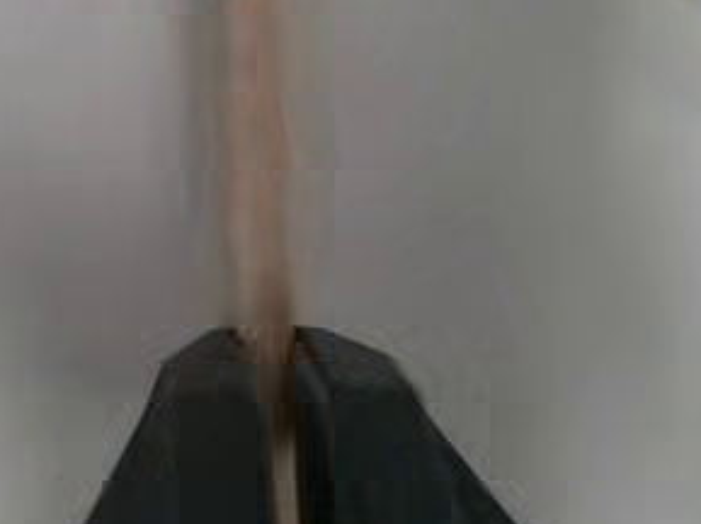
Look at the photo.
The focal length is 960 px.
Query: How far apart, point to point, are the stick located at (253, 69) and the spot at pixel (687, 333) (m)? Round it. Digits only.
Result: 0.06
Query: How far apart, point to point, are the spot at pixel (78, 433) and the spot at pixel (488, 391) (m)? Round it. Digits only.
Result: 0.05
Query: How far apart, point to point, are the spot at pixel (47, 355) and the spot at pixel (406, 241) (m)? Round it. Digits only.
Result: 0.04
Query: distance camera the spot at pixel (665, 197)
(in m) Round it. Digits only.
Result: 0.12
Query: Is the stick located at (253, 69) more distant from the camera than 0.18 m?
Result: no
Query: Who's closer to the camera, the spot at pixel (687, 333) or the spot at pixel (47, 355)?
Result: spot at pixel (47, 355)
